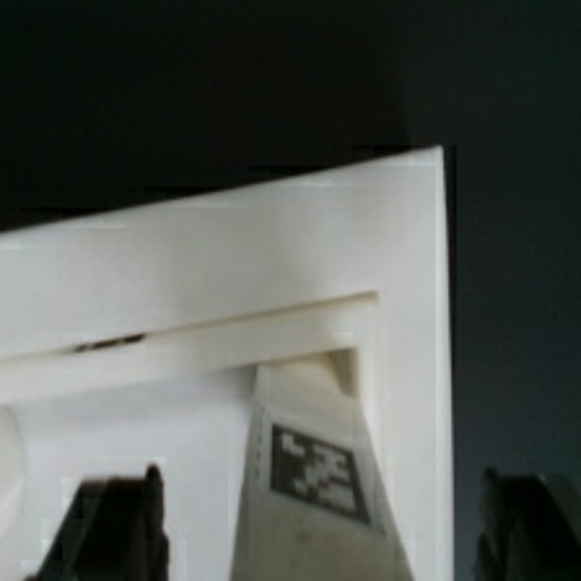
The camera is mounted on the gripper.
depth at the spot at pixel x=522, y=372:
14.7 centimetres
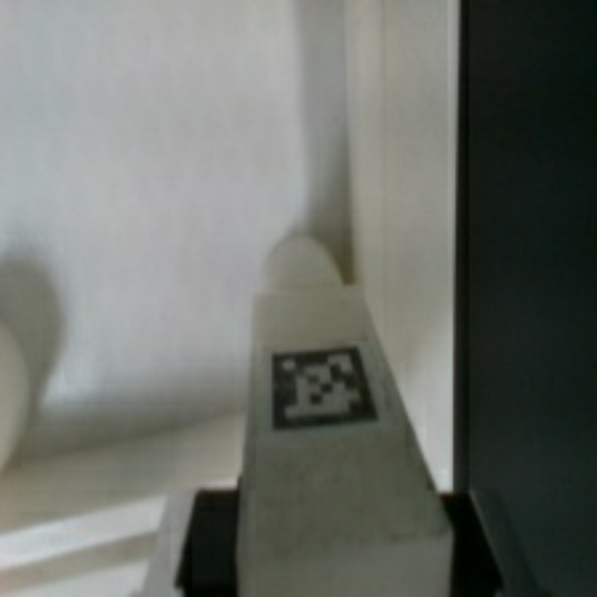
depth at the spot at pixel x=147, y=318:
14.9 centimetres
